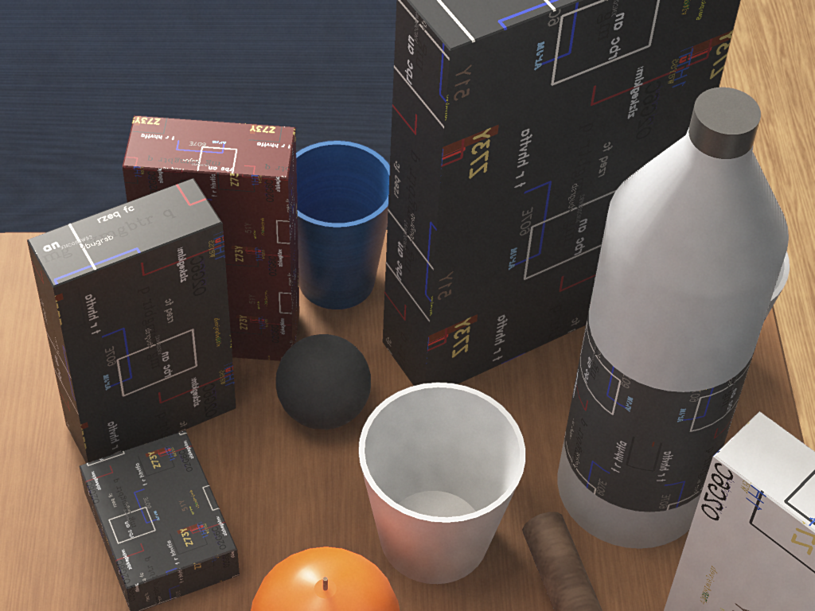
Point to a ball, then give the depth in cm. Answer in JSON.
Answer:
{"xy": [323, 382], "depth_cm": 98.6}

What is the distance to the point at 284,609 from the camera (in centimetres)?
87.5

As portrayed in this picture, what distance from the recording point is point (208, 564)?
93.9 centimetres

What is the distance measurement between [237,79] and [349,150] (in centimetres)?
42.7

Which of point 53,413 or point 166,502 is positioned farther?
point 53,413

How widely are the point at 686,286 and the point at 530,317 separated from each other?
245 millimetres

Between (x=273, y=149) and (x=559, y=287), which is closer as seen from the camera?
(x=273, y=149)

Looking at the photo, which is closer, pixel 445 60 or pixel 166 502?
pixel 445 60

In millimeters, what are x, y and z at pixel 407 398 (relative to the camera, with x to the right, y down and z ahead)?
(0, 51, 940)

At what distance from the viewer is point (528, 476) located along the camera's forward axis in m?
1.012

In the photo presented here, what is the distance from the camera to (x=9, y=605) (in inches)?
37.29

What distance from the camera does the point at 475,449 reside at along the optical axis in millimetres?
964

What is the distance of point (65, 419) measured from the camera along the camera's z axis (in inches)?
39.94

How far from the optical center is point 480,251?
0.957 metres

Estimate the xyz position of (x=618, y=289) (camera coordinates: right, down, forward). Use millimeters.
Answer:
(103, -8, 832)

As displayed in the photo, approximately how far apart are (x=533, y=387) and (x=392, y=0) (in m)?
0.460

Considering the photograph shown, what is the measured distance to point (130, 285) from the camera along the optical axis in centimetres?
90.0

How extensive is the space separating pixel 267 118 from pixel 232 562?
62.3cm

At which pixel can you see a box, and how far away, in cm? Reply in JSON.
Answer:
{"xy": [138, 319], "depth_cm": 92.3}
